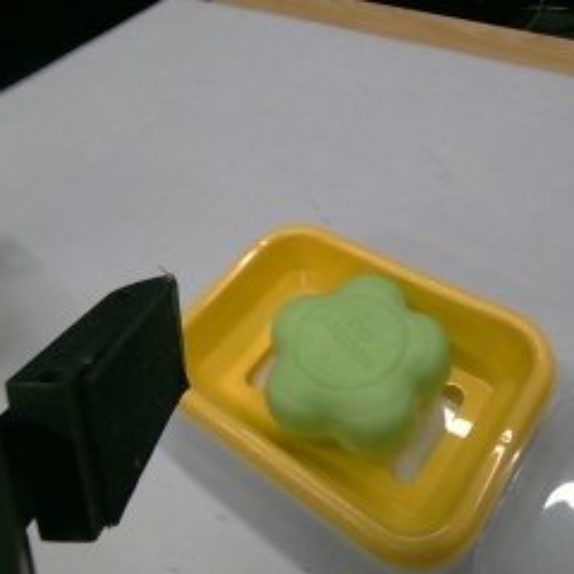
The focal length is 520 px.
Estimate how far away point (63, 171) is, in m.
0.345
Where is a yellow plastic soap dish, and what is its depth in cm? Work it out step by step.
Pixel: (503, 336)
Opposite edges: (189, 306), (512, 467)
Apparent size = √((512 − 189)² + (467 − 306)²) = 361 px
True size ≈ 13.1 cm
Distance from the camera = focal length × true size / apparent size = 520 × 13.1 / 361 = 18.9 cm
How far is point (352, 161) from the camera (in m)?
0.308
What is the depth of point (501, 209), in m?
0.266
